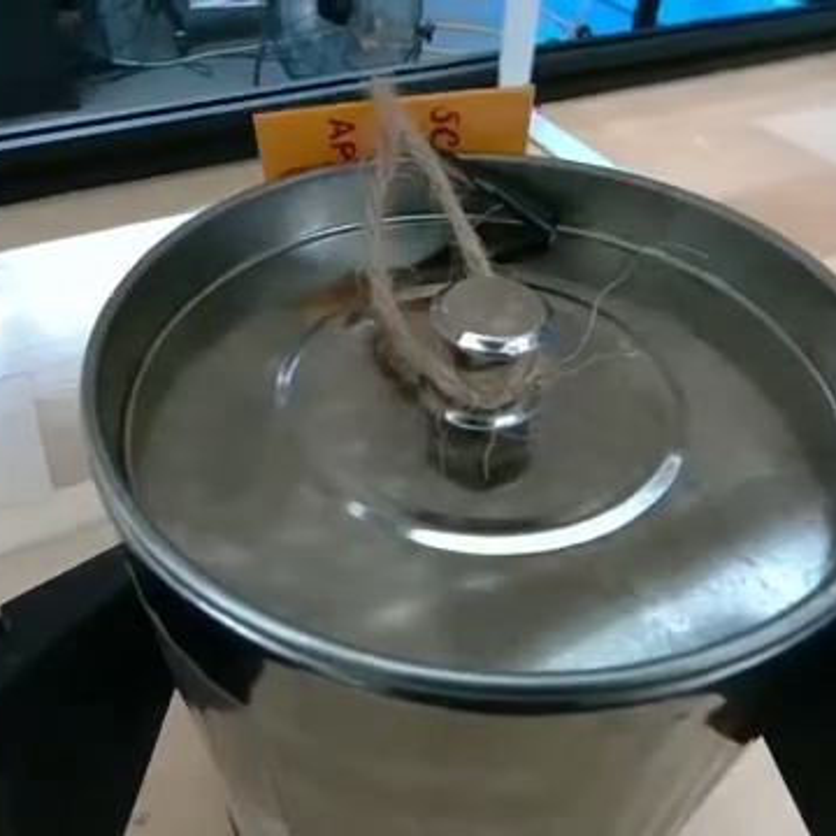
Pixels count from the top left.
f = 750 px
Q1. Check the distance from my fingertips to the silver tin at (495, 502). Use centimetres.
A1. 2.5 centimetres

